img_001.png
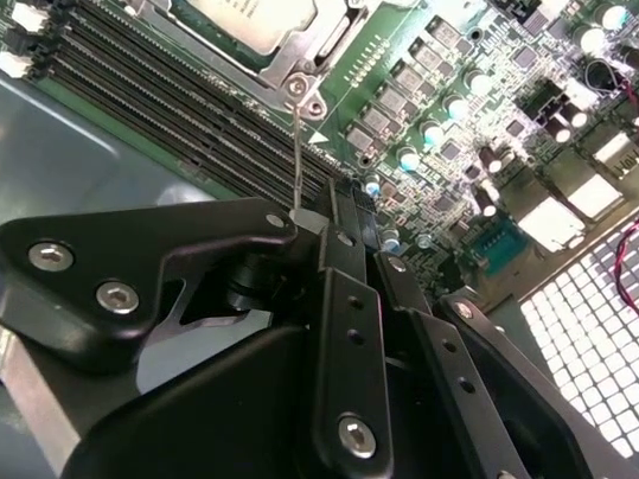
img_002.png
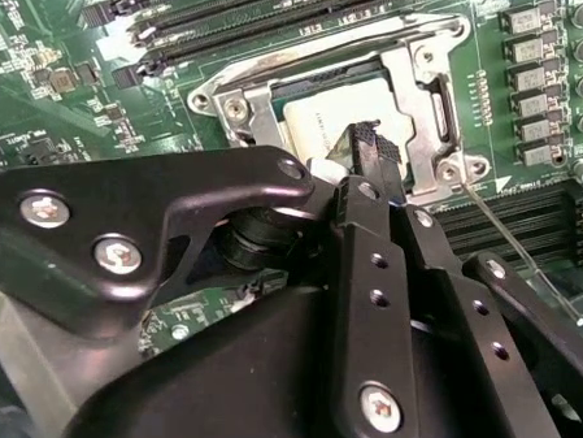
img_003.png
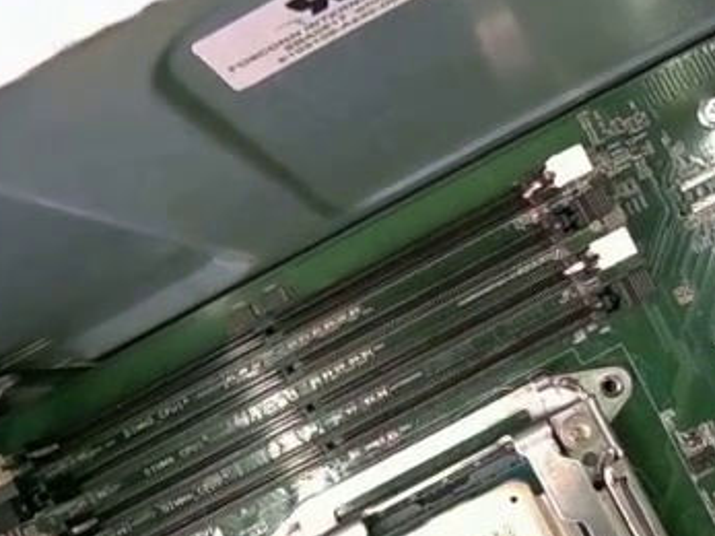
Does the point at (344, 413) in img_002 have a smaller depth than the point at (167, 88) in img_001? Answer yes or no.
Yes

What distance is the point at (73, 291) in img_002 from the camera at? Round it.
7 cm

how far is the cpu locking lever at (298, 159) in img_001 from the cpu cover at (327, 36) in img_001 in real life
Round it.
5 cm

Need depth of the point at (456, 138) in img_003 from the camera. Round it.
18 cm

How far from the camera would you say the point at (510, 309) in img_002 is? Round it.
11 cm

